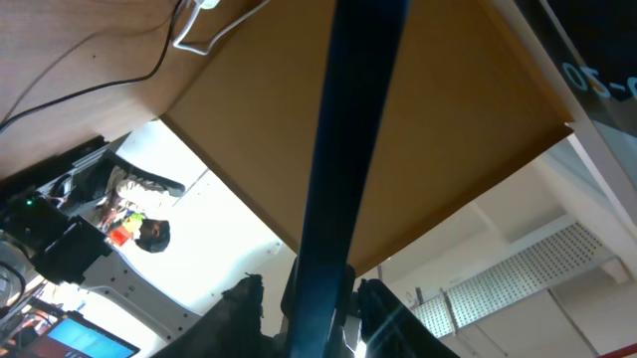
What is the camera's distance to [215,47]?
78.0 centimetres

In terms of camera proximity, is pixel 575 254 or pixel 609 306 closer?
pixel 609 306

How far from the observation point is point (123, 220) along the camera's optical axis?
2.23m

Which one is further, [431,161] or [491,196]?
[491,196]

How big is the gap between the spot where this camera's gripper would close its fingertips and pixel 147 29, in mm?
468

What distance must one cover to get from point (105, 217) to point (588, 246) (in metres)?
3.17

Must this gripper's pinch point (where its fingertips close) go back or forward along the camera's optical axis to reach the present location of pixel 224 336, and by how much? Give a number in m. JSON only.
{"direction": "back", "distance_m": 0.034}

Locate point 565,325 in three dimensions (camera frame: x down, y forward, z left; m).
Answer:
(0.913, 1.996, -1.541)

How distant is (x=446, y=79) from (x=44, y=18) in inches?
32.06

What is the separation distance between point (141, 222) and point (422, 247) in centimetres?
213.3

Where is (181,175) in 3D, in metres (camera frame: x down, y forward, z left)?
(-0.032, 2.488, 1.060)

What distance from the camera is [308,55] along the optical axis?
0.84 m

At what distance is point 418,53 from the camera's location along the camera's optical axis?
32.40 inches

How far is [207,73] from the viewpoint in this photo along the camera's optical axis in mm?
885

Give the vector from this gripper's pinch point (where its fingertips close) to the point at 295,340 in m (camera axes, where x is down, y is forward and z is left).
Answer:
(0.016, 0.004, 0.006)

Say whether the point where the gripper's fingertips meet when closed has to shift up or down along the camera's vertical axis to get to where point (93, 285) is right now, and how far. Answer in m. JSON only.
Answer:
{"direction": "down", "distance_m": 0.121}

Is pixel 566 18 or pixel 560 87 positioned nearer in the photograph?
pixel 566 18

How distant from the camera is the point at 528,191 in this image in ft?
7.72

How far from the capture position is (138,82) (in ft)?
1.81

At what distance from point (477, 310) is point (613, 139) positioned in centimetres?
194.2

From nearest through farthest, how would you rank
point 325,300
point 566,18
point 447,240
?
point 325,300, point 566,18, point 447,240

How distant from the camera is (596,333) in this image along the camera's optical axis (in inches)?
73.51

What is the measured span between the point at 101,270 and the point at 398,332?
1.790 feet

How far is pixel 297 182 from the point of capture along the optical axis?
3.171 ft

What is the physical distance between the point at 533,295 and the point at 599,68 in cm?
203.1

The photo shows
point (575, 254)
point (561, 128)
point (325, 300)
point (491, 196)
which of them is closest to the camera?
point (325, 300)

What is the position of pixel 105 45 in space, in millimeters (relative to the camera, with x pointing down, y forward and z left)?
(-158, 374, 251)
